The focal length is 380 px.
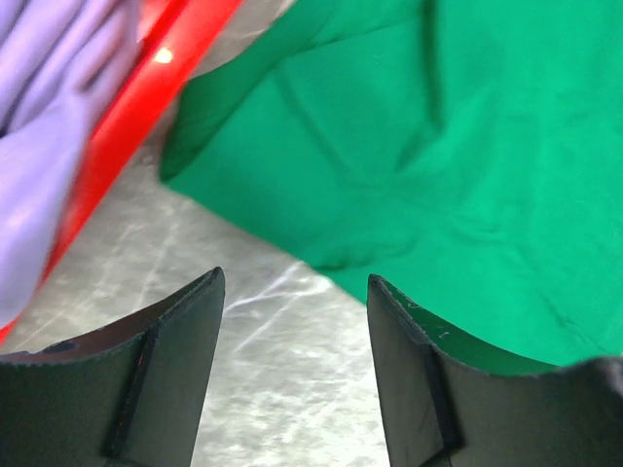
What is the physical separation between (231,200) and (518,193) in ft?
0.805

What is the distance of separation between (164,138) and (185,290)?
4.43 inches

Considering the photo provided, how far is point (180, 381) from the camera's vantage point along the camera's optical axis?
0.335ft

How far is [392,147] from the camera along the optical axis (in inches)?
9.97

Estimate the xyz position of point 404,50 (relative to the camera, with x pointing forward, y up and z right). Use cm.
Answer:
(23.7, 11.6, 5.9)

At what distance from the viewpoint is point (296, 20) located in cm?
20.7

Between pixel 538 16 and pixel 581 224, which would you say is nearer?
pixel 538 16

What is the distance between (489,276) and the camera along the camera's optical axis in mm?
341

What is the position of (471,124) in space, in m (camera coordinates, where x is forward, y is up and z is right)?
(0.278, 0.082, 0.119)

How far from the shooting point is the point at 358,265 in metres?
0.265

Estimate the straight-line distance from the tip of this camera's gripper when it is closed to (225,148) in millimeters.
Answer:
99

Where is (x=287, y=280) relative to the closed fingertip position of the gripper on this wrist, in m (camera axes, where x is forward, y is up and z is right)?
(0.110, -0.013, -0.009)

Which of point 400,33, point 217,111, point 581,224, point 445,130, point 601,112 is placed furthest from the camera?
point 581,224

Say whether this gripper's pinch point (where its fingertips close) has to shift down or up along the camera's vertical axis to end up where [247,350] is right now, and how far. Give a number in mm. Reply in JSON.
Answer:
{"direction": "down", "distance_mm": 62}

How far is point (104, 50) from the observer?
0.137m

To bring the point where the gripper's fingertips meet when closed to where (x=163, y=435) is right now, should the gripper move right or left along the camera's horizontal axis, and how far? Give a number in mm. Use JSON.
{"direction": "left", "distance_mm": 30}

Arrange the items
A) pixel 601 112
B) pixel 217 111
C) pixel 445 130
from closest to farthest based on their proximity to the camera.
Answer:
pixel 217 111
pixel 445 130
pixel 601 112

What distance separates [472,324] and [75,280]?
0.319 m

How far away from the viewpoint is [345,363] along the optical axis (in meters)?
0.305

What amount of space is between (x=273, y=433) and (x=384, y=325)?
224mm

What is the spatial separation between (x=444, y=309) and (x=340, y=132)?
0.187 meters

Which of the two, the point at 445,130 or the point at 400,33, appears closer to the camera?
the point at 400,33

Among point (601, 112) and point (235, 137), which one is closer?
point (235, 137)

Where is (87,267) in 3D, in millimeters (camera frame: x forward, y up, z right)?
(204, -17, -121)

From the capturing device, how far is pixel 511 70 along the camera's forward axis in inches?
10.97

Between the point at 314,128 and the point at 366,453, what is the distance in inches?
11.78

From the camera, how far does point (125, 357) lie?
72mm
